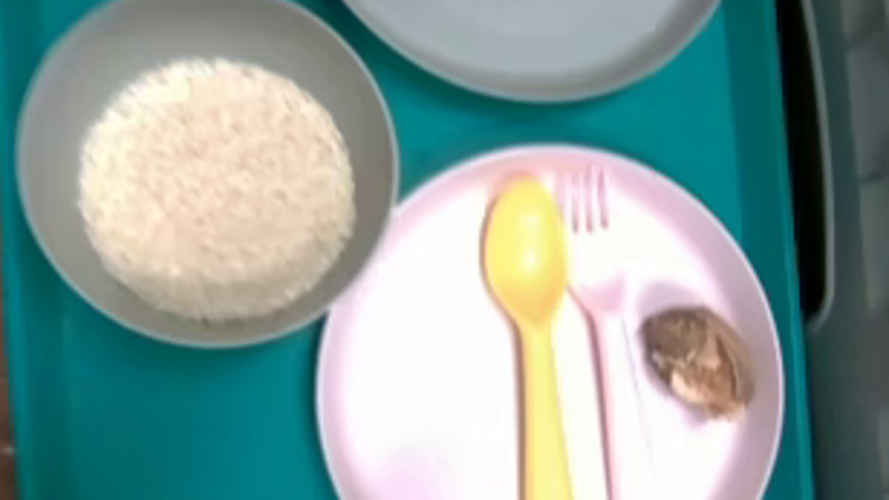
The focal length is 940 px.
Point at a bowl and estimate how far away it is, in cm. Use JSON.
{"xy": [160, 24], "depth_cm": 31.6}
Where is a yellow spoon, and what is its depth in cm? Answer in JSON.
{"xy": [523, 238], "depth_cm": 36.0}
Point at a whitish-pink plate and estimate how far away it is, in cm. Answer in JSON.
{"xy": [417, 362], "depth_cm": 36.0}
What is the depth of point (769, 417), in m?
0.38
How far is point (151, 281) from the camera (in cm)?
33.0
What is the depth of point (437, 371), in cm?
36.2
